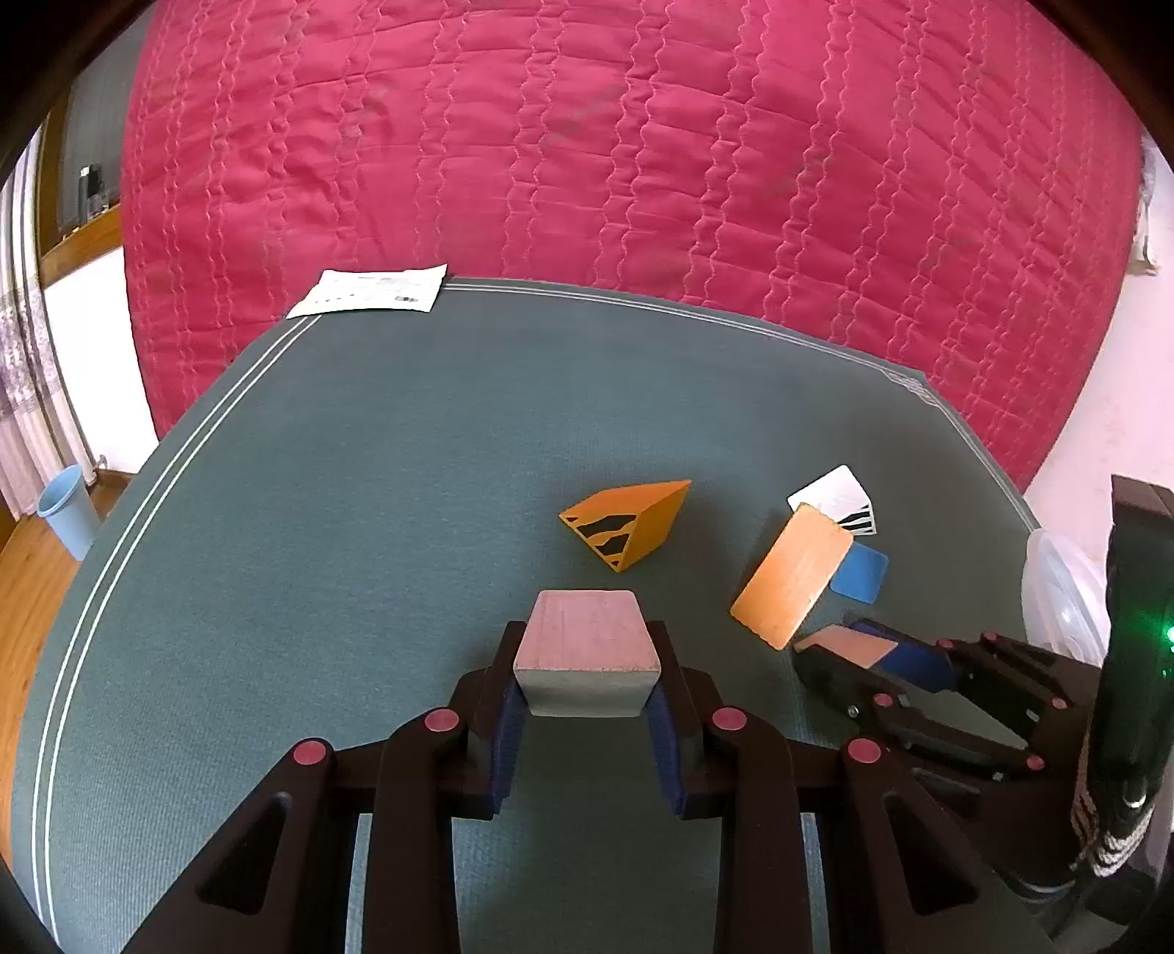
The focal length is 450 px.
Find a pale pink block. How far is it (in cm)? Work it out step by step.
Location: (585, 646)
Endpoints: (516, 654), (657, 654)
Size in pixels = 657 - 516 = 141 px
Actual size: about 3.2 cm
Distance from the camera = focal length * actual size / size in pixels = 450 * 3.2 / 141 = 10.2 cm
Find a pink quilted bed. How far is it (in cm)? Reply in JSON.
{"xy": [624, 147], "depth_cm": 34.3}
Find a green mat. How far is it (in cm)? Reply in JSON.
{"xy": [330, 514], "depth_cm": 18.9}
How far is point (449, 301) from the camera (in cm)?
37.2
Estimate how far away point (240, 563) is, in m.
0.160
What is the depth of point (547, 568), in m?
0.189
